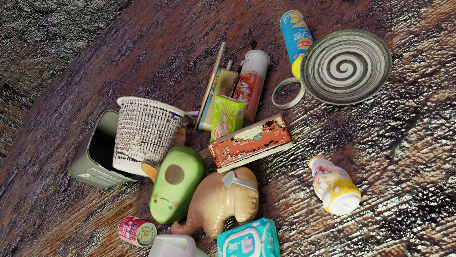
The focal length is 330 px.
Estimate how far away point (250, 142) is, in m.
0.649
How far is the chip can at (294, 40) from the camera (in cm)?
81.7
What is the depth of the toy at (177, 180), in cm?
80.6
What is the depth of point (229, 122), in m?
0.767
